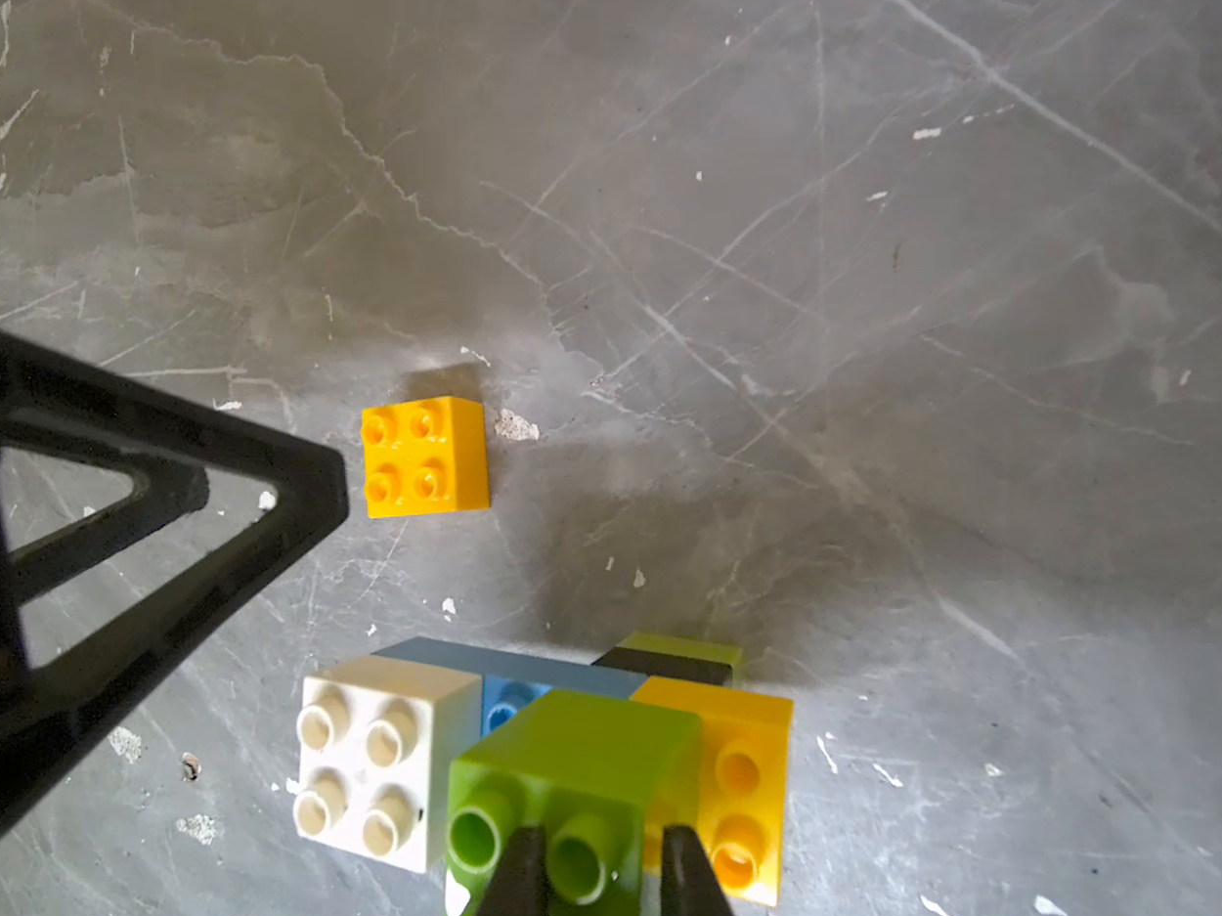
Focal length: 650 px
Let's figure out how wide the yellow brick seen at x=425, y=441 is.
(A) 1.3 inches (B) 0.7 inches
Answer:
A
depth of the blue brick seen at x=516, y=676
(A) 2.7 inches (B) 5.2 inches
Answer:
B
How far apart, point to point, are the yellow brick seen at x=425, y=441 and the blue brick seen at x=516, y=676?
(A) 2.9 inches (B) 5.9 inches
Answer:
A
